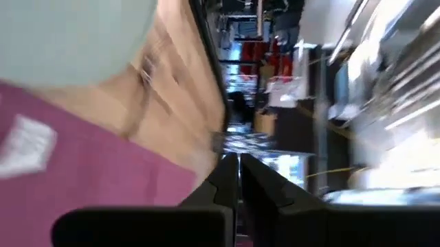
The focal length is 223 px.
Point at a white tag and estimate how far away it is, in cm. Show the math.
Pixel: (28, 143)
Edges: (16, 176), (38, 121)
Span in pixels = √((38 − 16)² + (176 − 121)²) = 59 px
Physical span ≈ 3.3 cm
Distance from the camera = focal length × physical span / span in pixels = 223 × 3.3 / 59 = 12.5 cm
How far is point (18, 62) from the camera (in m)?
0.121
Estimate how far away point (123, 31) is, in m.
0.200
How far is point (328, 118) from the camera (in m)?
4.110
